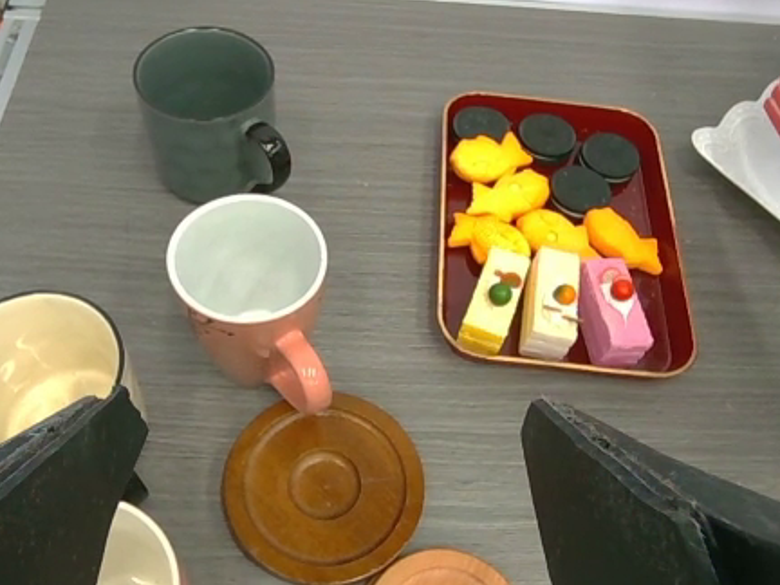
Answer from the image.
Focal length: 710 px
**If the image is revealed gradually from the bottom up, which of the dark green mug seen at column 204, row 80 or the pink mug seen at column 248, row 251 appears last?**
the dark green mug

**As the camera sees it, are both 'the gripper isn't left of the pink mug seen at column 248, row 251' and 'the pink mug seen at column 248, row 251 isn't right of the gripper' true?**
yes

**If you rotated this photo by 180 degrees, would the pink mug seen at column 248, row 251 be the higher of the two, compared with the dark green mug seen at column 204, row 80?**
yes

